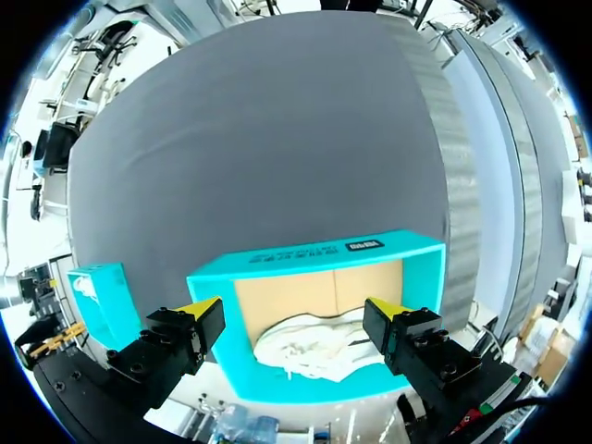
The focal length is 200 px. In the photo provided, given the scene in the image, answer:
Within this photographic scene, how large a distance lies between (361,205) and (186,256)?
1.289 ft

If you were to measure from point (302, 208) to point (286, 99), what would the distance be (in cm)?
23.1

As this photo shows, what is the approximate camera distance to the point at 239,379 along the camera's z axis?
0.294 meters

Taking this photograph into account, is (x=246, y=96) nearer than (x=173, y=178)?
Yes

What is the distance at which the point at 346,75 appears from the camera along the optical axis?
0.319m

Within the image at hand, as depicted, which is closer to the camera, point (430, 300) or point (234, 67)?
point (430, 300)

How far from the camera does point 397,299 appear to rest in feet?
1.168

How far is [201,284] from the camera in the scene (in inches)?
10.74

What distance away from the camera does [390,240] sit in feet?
0.940

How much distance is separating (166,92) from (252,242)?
19.48 inches

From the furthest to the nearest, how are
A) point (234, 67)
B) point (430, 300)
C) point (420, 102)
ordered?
point (234, 67), point (420, 102), point (430, 300)

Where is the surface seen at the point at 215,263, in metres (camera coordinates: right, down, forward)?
(-0.137, 0.063, 0.317)

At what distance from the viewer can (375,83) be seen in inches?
12.38

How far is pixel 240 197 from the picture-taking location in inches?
14.59

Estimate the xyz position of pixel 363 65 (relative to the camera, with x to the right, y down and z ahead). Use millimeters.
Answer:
(156, -368, 310)

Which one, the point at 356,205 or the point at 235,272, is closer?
the point at 235,272

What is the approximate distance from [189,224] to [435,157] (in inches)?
21.92

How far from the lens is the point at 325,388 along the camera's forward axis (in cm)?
29.2

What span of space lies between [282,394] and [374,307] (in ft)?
1.178

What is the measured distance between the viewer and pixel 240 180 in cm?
36.7

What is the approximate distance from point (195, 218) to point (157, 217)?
0.410 ft

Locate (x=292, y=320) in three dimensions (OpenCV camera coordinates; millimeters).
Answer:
(-4, 192, 369)

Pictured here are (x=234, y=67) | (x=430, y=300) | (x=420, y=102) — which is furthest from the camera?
(x=234, y=67)
